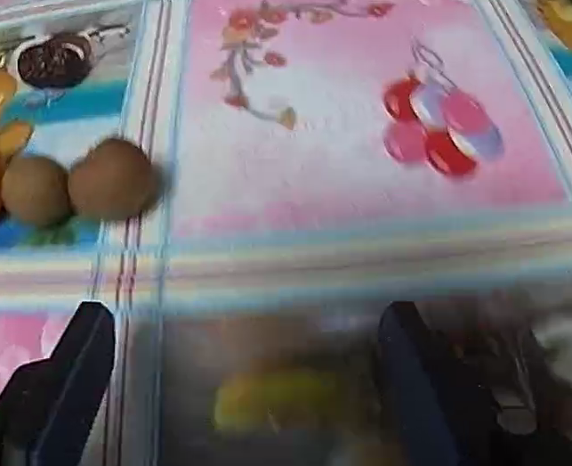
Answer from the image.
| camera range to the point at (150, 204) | 157 millimeters |
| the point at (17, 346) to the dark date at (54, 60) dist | 105 millimeters |
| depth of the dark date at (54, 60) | 179 millimeters |
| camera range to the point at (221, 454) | 118 millimeters |
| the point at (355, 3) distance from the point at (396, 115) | 66 millimeters |
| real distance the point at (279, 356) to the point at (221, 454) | 28 millimeters |
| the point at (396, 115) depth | 171 millimeters |
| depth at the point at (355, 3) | 207 millimeters |
